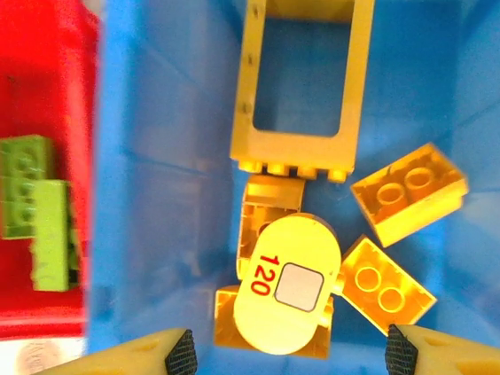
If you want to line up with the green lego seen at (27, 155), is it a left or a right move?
left

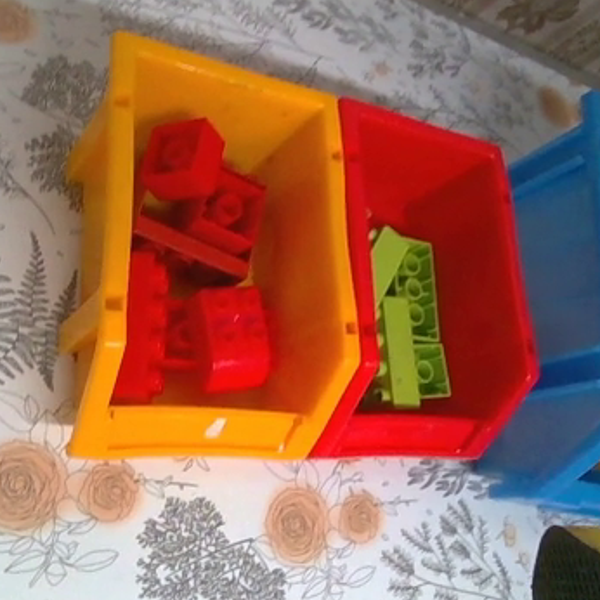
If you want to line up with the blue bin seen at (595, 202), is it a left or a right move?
right

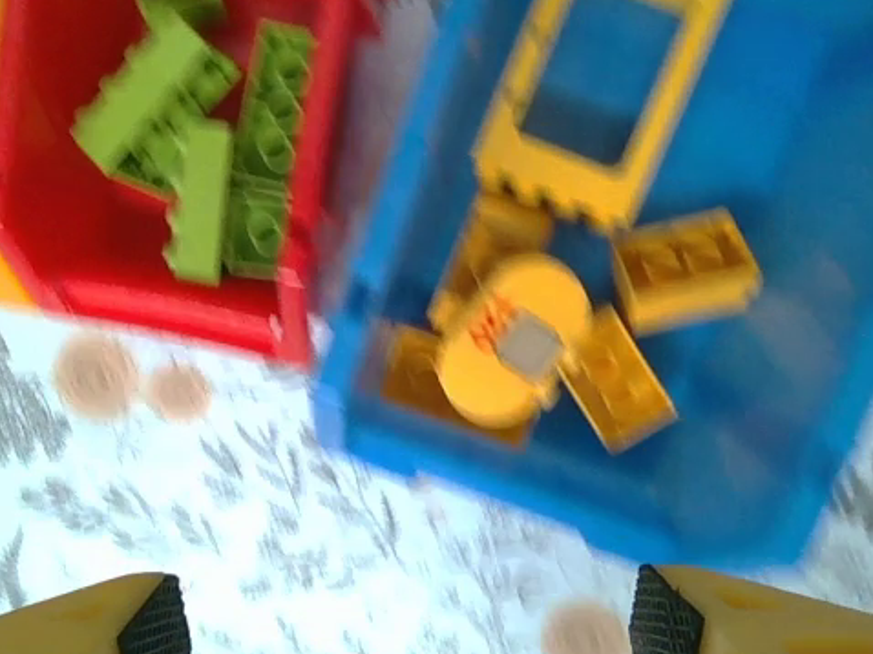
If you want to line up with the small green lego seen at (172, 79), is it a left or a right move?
left

